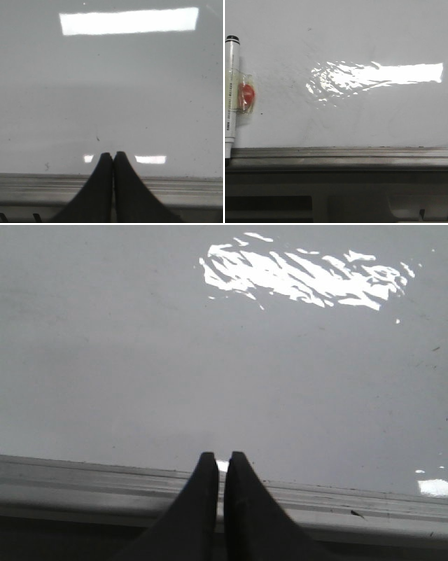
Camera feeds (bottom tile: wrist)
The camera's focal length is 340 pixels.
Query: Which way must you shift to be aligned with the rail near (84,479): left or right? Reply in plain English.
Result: Easy: left.
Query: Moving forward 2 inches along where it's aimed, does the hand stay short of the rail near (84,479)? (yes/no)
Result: no
